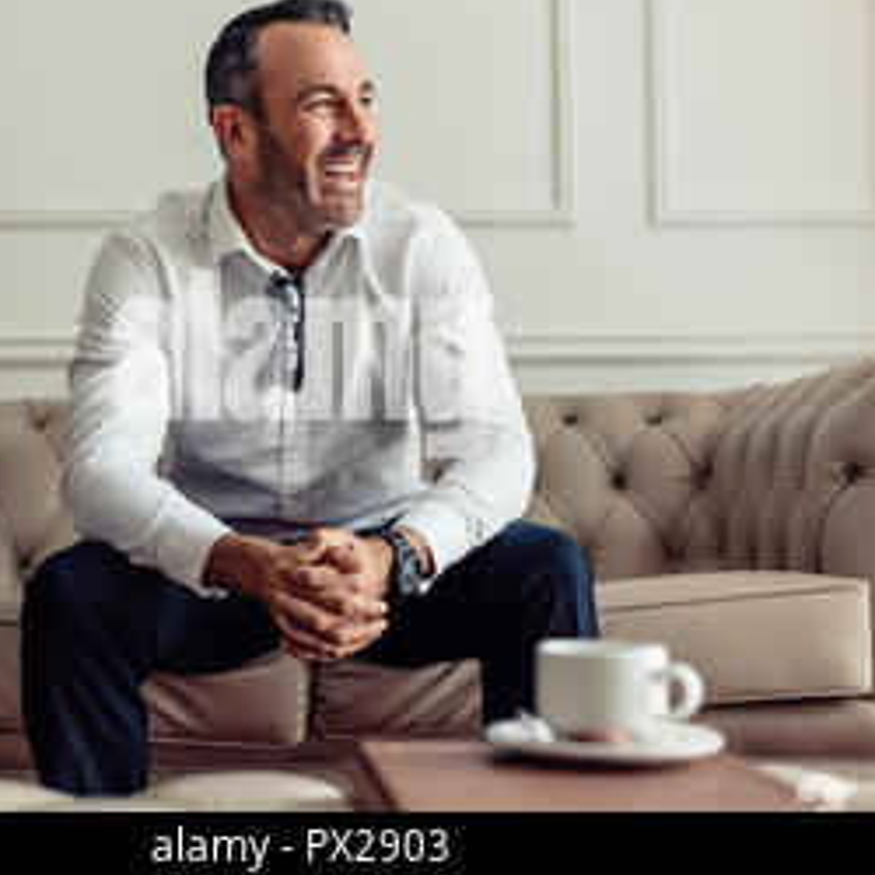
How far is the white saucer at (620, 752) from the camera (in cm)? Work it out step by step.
Edge pixels: (486, 740), (725, 746)
Physical size ~ 13.8 cm
Apparent size = sqrt((725 - 486)**2 + (746 - 740)**2) = 239 px
Focal length ~ 1680 px
Depth = focal length * physical size / apparent size = 1680 * 13.8 / 239 = 97.0 cm
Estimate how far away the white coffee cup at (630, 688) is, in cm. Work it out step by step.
Edge pixels: (535, 688), (704, 688)
Physical size ~ 10.0 cm
Apparent size = 704 - 535 = 169 px
Depth = focal length * physical size / apparent size = 1680 * 10.0 / 169 = 99.4 cm
